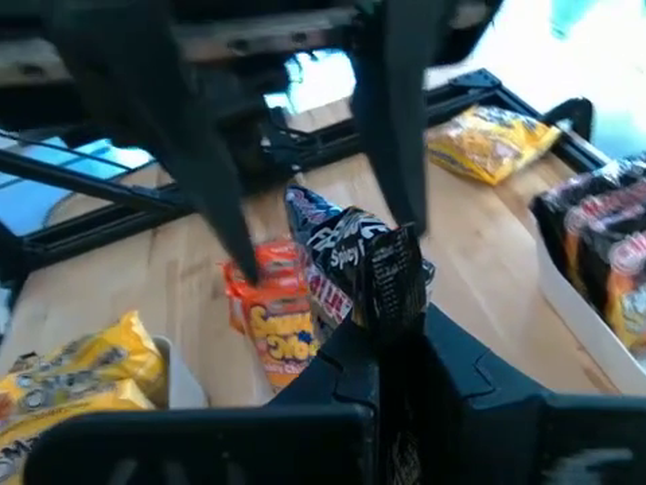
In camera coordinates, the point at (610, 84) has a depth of 205.3 centimetres.
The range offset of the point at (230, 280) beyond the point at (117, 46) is 25.6 centimetres.
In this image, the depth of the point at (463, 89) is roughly 65.8 centimetres.
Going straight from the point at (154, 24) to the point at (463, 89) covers 63.1 centimetres.
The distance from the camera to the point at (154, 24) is 11.3 centimetres.
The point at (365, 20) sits 14.6 centimetres from the camera.
